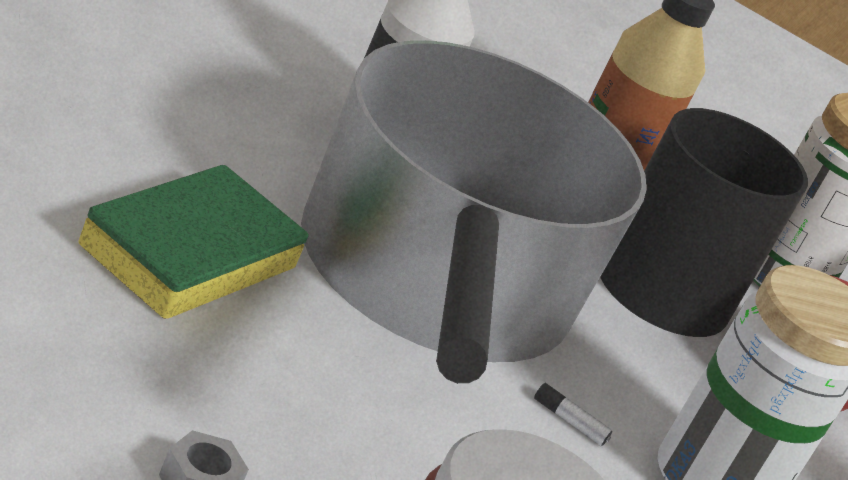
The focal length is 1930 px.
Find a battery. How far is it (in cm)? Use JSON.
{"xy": [573, 414], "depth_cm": 100.8}
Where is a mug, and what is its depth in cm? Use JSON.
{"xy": [704, 222], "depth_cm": 108.6}
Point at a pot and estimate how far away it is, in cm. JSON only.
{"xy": [491, 158], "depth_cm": 114.2}
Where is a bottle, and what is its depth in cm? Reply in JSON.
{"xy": [654, 73], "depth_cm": 117.6}
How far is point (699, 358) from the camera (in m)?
1.114
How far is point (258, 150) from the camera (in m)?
1.117
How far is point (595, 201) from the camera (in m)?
1.103
